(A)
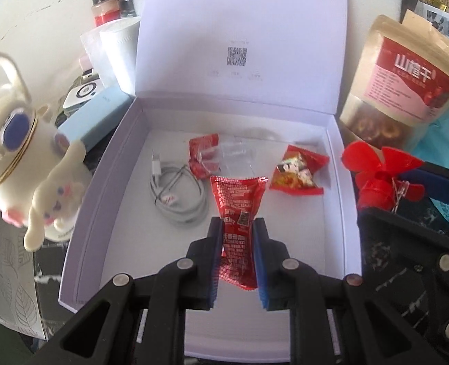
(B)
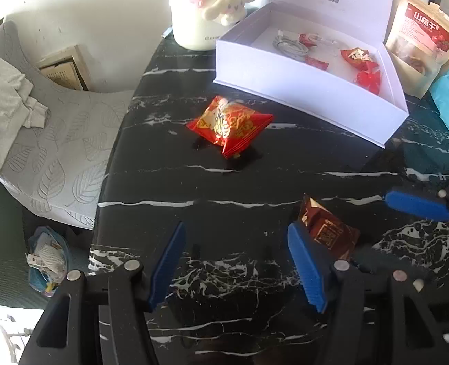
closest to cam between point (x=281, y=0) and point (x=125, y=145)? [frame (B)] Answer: Point (x=125, y=145)
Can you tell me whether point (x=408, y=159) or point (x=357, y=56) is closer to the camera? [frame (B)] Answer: Point (x=408, y=159)
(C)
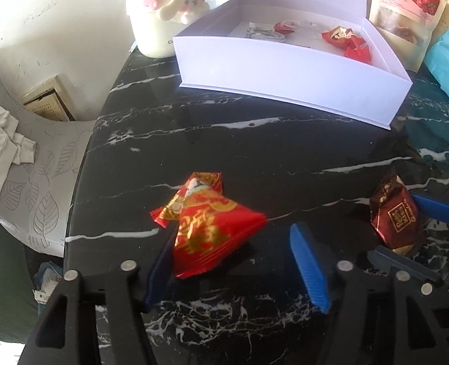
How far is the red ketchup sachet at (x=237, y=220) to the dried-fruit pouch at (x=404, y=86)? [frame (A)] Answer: About 18.5 cm
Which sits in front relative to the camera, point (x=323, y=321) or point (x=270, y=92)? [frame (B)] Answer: Point (x=323, y=321)
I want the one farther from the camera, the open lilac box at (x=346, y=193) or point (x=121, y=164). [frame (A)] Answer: Point (x=121, y=164)
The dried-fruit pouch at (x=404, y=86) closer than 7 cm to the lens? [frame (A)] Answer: No
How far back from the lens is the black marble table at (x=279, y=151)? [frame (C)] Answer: About 15.5 cm
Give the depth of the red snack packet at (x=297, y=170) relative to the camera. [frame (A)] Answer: About 19.3 cm
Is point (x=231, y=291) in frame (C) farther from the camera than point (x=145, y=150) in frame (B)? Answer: No
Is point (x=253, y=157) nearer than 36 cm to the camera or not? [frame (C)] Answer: Yes
